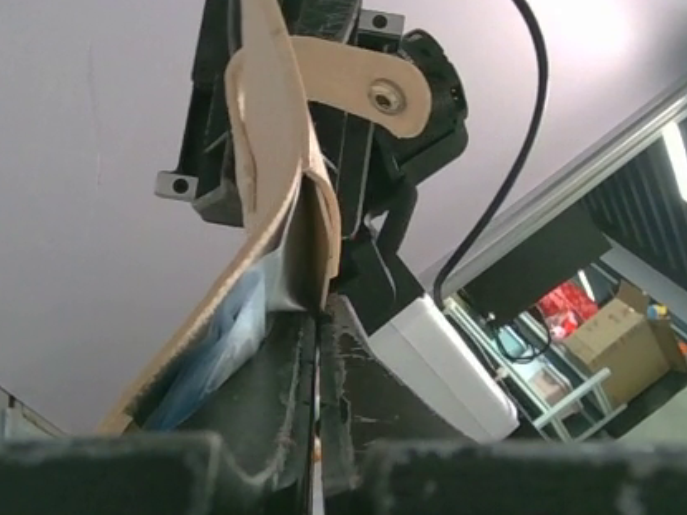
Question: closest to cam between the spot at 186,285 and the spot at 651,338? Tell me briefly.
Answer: Looks like the spot at 186,285.

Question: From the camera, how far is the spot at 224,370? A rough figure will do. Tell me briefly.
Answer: It's roughly 10 cm from the lens.

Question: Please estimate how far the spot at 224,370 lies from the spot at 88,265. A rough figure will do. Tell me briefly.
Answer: They're about 66 cm apart.

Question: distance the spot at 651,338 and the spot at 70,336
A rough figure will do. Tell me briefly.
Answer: approx 421 cm

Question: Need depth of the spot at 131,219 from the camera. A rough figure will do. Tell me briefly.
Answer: It's 70 cm away.

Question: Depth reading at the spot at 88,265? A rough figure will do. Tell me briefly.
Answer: Somewhere near 72 cm.

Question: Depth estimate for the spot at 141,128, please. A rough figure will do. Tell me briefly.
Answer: Around 66 cm.

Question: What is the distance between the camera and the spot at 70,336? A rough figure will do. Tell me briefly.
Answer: Roughly 75 cm.

